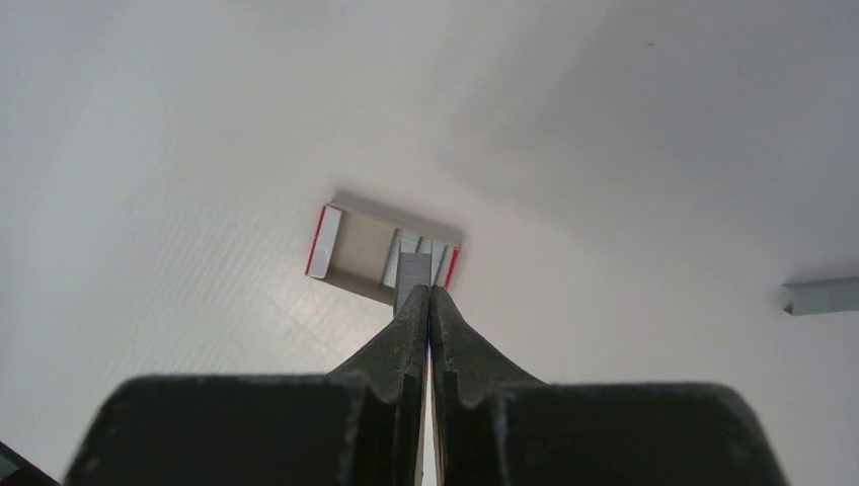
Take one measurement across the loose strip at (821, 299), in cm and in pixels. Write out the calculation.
True size ≈ 1.4 cm
Endpoints: (820, 281), (823, 313)
Size in the image = √((823 − 820)² + (313 − 281)²) = 32 px
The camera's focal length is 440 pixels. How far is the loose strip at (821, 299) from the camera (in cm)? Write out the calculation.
Depth = focal length × true size ÷ size in the image = 440 × 1.4 ÷ 32 = 19.2 cm
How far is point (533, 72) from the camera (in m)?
0.190
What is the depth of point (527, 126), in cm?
19.5
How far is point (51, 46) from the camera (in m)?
0.215
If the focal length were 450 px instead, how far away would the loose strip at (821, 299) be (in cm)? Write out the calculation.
Depth = focal length × true size ÷ size in the image = 450 × 1.4 ÷ 32 = 19.7 cm
